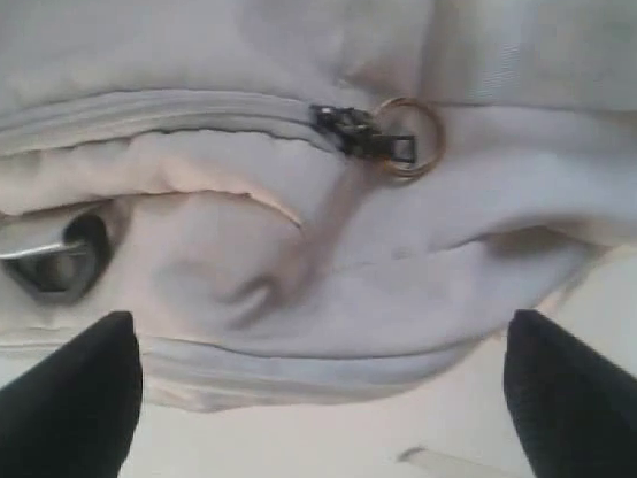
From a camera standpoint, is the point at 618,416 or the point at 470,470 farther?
the point at 470,470

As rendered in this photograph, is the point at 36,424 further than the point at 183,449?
No

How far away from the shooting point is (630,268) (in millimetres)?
267

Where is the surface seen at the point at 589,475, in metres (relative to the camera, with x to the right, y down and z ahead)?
(0.041, 0.036, 0.090)

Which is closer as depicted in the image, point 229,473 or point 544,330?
point 544,330

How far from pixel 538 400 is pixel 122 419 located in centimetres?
7.8

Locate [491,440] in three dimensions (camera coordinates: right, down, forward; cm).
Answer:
(8.6, 10.0, 29.2)

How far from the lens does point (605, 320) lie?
0.894 feet

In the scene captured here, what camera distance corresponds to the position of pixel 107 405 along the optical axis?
0.10 metres

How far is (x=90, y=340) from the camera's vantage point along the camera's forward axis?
10.3 cm

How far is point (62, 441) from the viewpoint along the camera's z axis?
0.09m

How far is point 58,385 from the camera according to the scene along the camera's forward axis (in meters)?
0.09

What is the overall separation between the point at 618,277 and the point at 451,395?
9.9 cm

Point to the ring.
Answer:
(440, 135)

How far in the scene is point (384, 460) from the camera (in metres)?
0.31

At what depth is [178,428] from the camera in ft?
1.13
